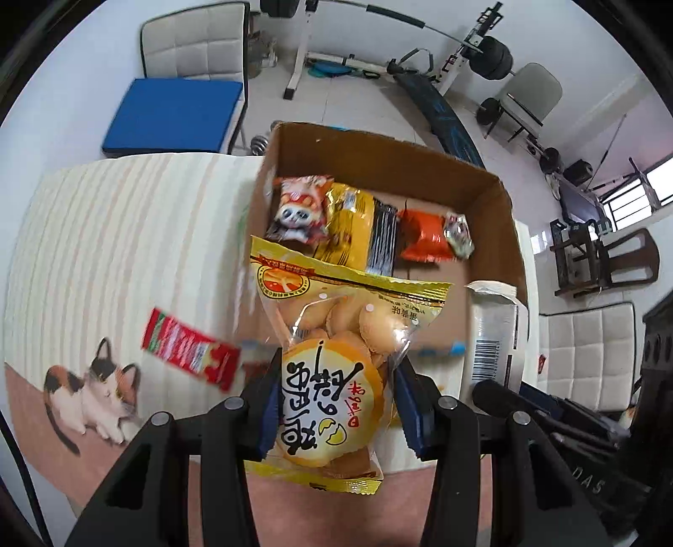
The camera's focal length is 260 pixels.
Need to know the nearer one: the striped cream mat at (118, 236) or the surface at (502, 399). Answer: surface at (502, 399)
How far into the scene is the open cardboard box at (501, 202), counting from the camera? (Unit: cm) Just the number. Answer: 30.7
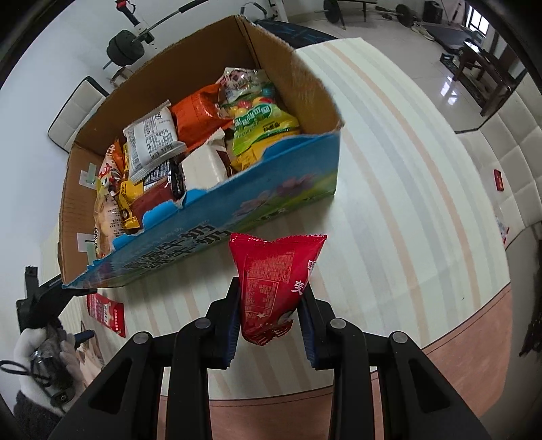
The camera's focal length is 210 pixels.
Need to know the nearer one: the flat red packet at (107, 313) or the surface at (403, 162). Answer: surface at (403, 162)
How far into the scene is the open cardboard box at (271, 190), counting from the camera? (Unit: cm) Just the number. Answer: 13.5
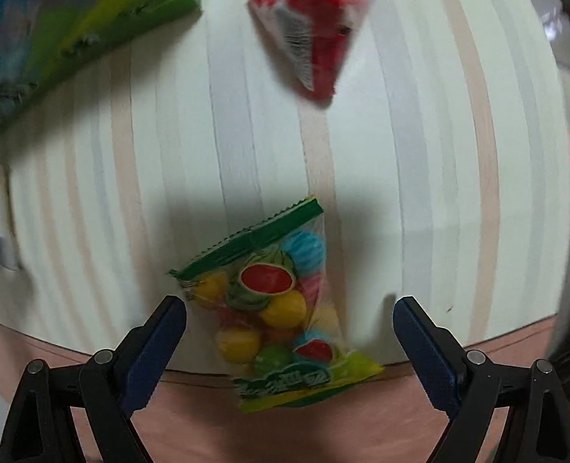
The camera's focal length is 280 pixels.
How far into the scene is the surface at (348, 156), counting from the camera? (Unit: cm) Just the number. Answer: 10.4
